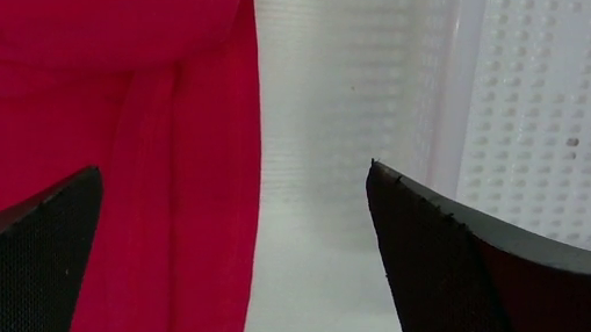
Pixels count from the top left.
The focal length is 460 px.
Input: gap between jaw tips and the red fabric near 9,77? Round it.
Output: 0.17 metres
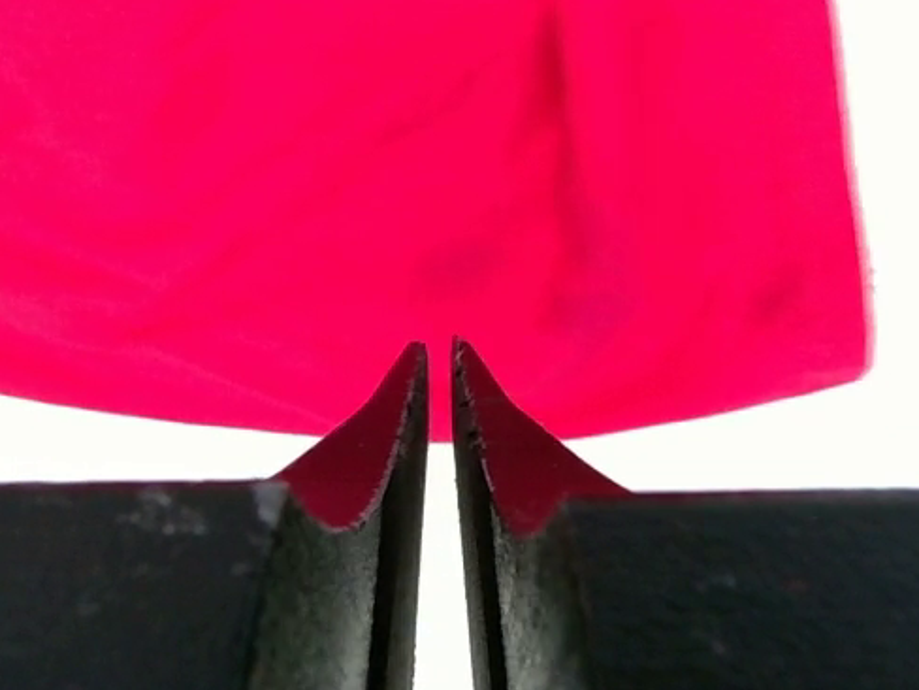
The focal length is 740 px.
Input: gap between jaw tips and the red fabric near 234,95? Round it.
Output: 0.11 metres
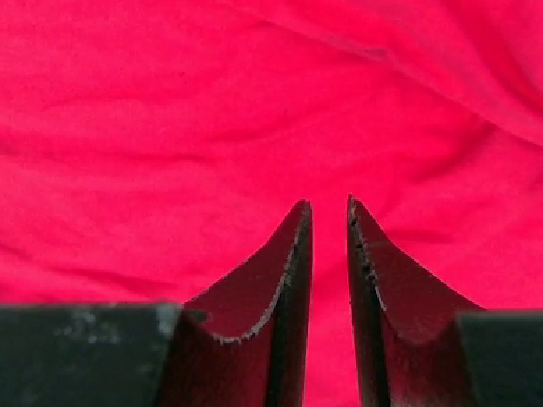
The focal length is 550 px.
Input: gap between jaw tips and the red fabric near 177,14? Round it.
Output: 0.15 metres
